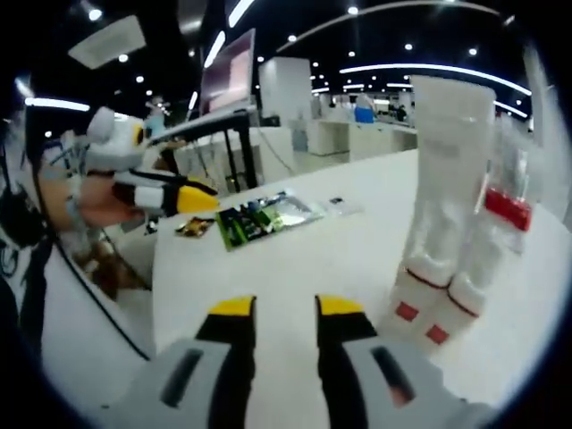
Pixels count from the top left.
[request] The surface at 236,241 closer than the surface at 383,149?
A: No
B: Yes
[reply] B: Yes
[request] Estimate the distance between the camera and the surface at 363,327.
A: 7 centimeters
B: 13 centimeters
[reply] A: 7 centimeters
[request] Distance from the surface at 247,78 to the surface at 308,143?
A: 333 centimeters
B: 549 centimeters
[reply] A: 333 centimeters
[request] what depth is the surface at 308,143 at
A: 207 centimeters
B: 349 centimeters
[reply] B: 349 centimeters
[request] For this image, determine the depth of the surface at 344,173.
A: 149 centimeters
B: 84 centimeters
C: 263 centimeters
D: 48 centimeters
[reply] D: 48 centimeters
